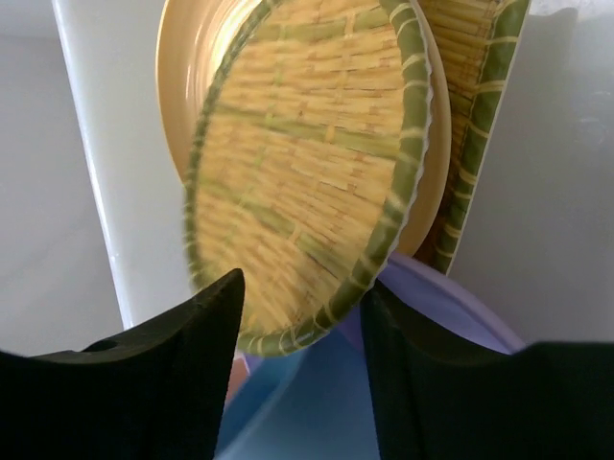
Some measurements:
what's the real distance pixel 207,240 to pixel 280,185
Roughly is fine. The real-world distance between pixel 207,240 and pixel 280,185 is approximately 6 cm.
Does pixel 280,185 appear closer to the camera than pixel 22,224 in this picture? yes
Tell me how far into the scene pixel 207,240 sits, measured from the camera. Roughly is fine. Pixel 207,240 appears at a camera distance of 21 cm.
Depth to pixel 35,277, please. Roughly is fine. Looking through the camera, pixel 35,277 is about 62 cm away.
